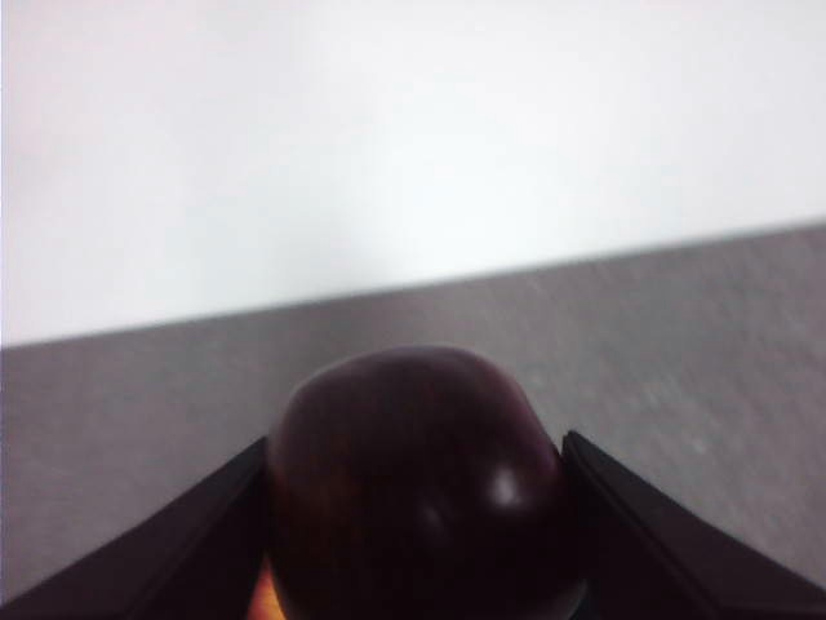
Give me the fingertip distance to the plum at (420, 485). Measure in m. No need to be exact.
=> 0.04
